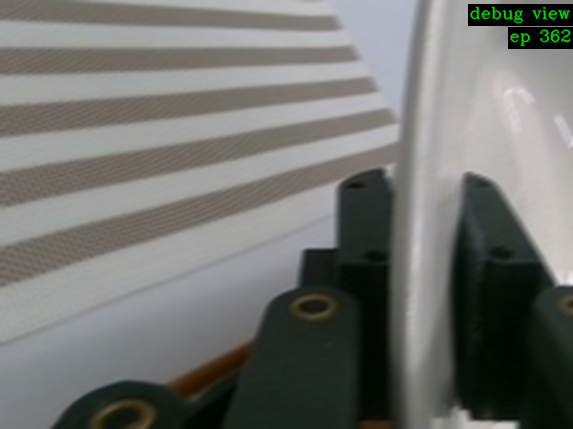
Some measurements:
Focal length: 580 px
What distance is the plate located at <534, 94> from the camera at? The plate located at <534, 94> sits about 0.18 m away.
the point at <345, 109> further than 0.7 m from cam no
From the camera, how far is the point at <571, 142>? I'd say 0.19 m.
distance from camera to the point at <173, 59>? 0.25 m or so.
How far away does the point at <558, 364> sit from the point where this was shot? I'd estimate 0.06 m.
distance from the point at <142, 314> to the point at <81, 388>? It's about 0.03 m.
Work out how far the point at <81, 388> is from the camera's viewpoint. That's 0.17 m.
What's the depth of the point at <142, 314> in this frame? Its depth is about 0.19 m.
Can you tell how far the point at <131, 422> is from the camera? Looks like 0.06 m.
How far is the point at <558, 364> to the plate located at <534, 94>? Best guess: 0.14 m.
